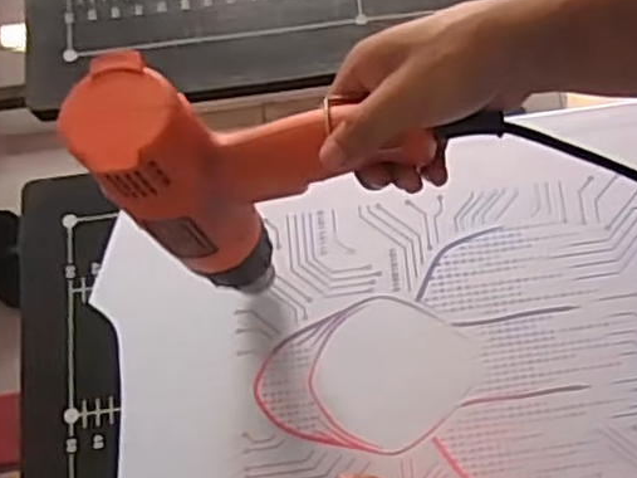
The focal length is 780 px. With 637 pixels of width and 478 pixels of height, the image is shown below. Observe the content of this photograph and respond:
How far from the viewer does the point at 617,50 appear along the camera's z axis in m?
0.409

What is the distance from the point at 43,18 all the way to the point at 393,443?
19.63 inches

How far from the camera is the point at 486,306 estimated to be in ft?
1.950

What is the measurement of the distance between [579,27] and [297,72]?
0.355 m

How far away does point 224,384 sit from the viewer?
24.01 inches

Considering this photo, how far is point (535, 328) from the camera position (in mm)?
580

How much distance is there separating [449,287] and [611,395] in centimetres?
15.2

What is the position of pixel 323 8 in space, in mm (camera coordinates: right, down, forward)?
(10, -199, 737)

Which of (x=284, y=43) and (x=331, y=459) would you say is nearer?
(x=331, y=459)

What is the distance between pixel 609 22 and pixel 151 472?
439mm

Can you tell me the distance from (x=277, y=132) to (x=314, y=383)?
22.2 cm

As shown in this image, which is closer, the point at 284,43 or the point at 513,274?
the point at 513,274

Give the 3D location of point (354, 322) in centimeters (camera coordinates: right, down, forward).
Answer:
(2.9, 6.5, 61.0)

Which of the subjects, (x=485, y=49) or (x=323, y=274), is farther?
(x=323, y=274)

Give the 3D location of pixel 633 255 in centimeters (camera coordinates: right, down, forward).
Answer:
(24.8, 1.1, 58.7)

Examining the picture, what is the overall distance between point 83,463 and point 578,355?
38.2cm

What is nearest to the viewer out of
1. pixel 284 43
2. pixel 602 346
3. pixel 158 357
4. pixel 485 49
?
pixel 485 49

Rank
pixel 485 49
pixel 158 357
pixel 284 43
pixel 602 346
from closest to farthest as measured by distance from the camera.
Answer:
pixel 485 49 → pixel 602 346 → pixel 158 357 → pixel 284 43

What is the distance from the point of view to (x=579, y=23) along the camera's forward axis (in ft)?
1.300

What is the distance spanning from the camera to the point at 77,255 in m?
0.687

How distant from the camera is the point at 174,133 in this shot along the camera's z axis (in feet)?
1.415

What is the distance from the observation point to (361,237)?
0.640 metres

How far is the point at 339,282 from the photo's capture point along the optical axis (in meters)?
0.628
